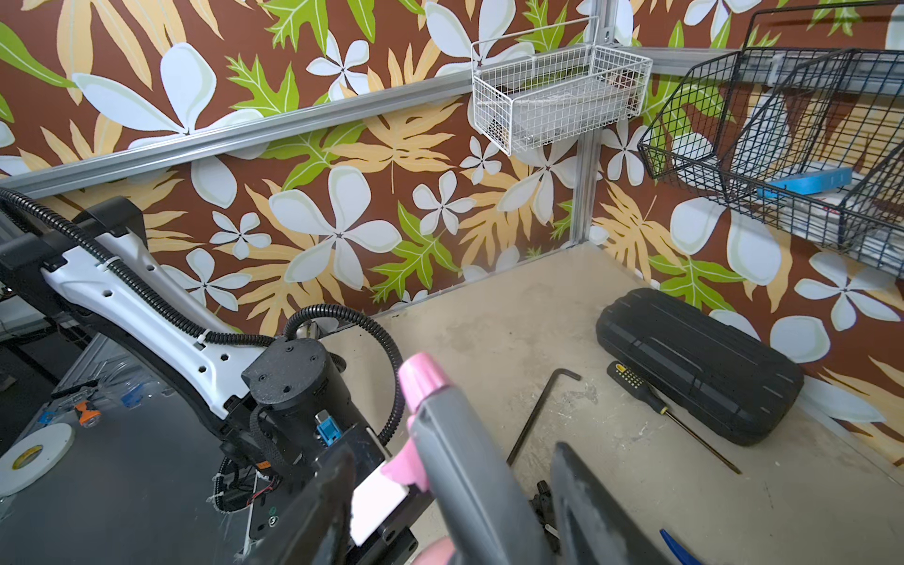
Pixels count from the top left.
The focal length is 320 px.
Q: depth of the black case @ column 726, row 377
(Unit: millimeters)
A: 435 millimeters.
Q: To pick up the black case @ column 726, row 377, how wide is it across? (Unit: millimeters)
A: 141 millimeters.
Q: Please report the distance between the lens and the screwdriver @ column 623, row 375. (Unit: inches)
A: 20.1 inches.
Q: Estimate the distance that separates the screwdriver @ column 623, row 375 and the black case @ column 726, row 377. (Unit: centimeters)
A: 12.8 centimeters.
